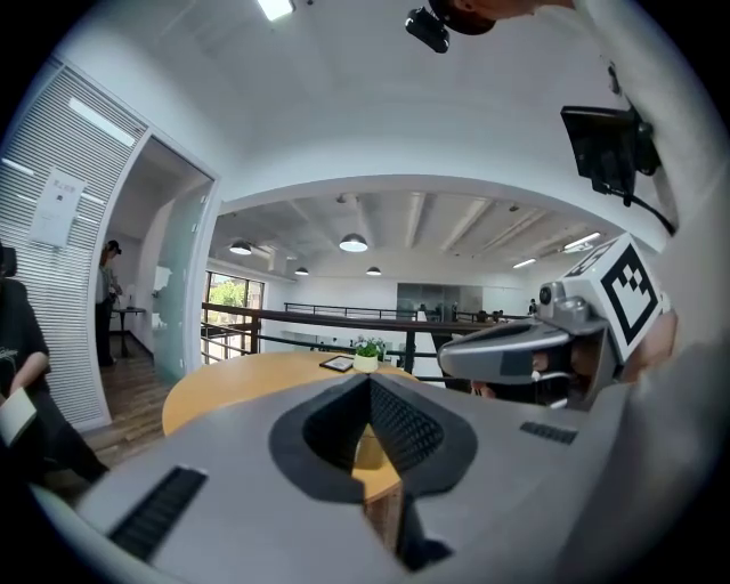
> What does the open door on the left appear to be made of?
frosted glass
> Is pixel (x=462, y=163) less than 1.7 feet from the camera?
no
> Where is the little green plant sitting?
on the round table
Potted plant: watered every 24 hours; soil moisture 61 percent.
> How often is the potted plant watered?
every 24 hours
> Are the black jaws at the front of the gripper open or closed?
partly open, tips together
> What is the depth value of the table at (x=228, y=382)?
That's 1.5 feet.
